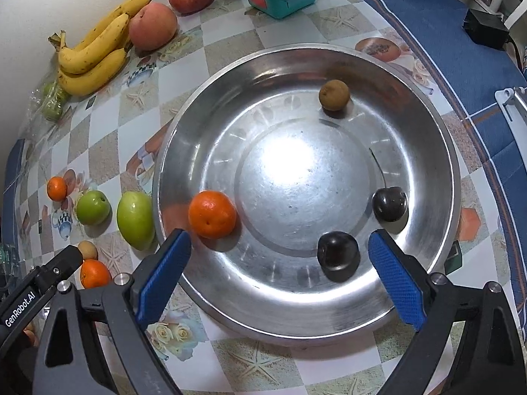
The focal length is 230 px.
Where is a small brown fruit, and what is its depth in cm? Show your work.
Pixel: (335, 94)
Opposite edges: (334, 79), (334, 111)
Size in the image = 111 - 79 = 32 px
Real size ≈ 2.7 cm
Distance from the camera = focal length · real size / size in the image = 230 · 2.7 / 32 = 19.4 cm
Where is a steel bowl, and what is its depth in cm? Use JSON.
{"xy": [410, 105], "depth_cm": 16.0}
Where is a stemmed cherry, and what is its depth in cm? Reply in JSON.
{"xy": [389, 206], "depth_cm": 14.7}
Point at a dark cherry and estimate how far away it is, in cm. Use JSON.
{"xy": [338, 252], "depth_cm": 14.2}
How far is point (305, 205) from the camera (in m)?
0.177
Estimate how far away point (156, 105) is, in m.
0.233
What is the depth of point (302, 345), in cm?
11.7
